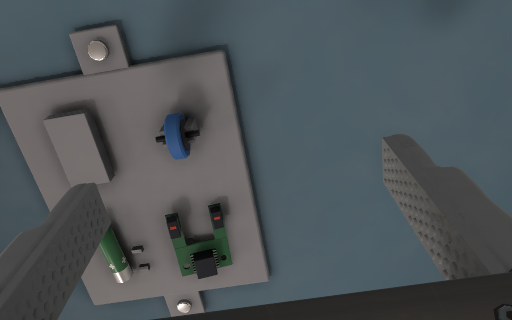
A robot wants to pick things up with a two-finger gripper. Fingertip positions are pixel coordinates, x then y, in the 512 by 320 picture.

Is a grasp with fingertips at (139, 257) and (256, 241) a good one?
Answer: Yes

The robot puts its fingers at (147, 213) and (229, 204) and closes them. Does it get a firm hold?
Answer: No

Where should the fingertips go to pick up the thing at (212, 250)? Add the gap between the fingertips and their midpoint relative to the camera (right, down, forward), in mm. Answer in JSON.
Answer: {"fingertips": [[156, 245], [235, 236]], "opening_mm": 48, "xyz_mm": [-36, 49, 233]}

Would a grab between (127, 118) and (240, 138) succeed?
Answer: Yes

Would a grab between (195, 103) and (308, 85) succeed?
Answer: No

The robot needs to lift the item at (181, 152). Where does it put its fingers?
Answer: [[151, 131], [223, 126]]

